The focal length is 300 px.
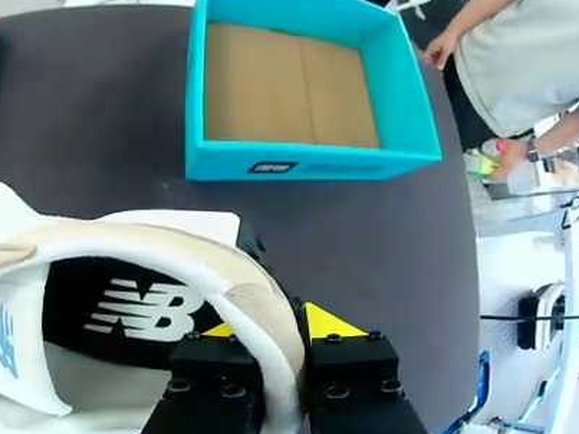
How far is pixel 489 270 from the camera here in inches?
77.87

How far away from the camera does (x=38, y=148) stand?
1.040ft

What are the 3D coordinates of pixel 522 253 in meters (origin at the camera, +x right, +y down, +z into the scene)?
(2.268, 0.407, 2.304)

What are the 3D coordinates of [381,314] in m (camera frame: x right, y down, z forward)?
(0.168, 0.180, 0.518)

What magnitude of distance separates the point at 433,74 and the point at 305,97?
459 mm

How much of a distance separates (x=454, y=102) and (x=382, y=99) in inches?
15.77

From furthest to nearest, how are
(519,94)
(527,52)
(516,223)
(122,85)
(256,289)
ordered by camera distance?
(516,223)
(519,94)
(527,52)
(122,85)
(256,289)

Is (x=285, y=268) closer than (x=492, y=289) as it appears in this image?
Yes

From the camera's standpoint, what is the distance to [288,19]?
1.523ft

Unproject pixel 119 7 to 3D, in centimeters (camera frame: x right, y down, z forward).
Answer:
(-30.5, -36.7, 38.1)

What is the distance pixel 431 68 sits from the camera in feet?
2.311

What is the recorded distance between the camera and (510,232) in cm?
155.8

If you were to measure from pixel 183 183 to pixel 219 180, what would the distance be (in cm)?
5.3

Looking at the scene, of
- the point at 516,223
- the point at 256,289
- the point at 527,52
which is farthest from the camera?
the point at 516,223

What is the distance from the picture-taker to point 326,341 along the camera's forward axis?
0.090 m

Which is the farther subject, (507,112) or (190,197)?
(507,112)

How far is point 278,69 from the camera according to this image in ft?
1.597

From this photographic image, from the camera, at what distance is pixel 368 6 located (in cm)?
43.5

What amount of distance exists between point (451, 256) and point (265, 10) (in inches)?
25.22

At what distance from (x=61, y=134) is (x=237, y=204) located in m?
0.292

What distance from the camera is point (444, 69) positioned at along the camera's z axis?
761 mm

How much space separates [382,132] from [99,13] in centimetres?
58.3

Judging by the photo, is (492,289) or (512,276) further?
(512,276)
